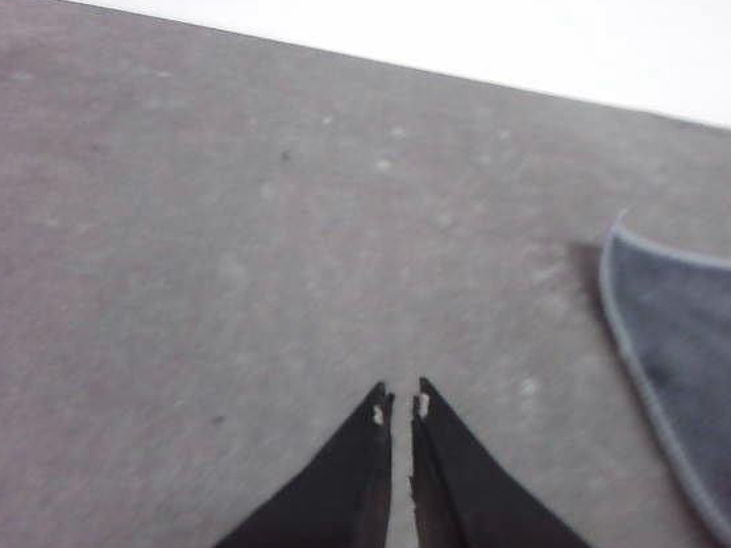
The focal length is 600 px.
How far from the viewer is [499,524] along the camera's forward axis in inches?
3.01

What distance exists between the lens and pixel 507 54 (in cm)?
69.0

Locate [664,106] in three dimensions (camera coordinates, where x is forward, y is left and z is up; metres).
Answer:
(0.726, -0.373, 0.210)

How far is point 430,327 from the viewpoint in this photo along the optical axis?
13.00 inches

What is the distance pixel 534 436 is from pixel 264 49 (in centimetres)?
53.5

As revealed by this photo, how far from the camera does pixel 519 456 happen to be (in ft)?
0.88

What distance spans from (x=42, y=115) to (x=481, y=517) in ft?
1.52

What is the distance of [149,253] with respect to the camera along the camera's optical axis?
33.8cm

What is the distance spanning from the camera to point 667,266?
43.3cm

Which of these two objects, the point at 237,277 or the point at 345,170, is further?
the point at 345,170

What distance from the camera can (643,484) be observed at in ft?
0.88

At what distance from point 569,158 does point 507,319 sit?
11.42 inches

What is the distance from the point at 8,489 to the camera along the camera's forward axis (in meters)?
0.22

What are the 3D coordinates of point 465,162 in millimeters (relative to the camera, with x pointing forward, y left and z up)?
(518, -88, 98)

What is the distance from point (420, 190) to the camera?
46.2 centimetres

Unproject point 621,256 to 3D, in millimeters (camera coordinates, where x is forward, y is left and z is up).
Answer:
(434, -189, 13)

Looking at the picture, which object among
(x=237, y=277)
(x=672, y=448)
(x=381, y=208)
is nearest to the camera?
(x=672, y=448)

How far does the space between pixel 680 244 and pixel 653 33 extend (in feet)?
1.11

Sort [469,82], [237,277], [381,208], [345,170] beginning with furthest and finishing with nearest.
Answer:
[469,82], [345,170], [381,208], [237,277]

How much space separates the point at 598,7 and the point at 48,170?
0.58 metres

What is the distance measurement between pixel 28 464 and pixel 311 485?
18.6cm

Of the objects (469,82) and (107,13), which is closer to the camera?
(107,13)

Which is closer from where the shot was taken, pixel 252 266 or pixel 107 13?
pixel 252 266
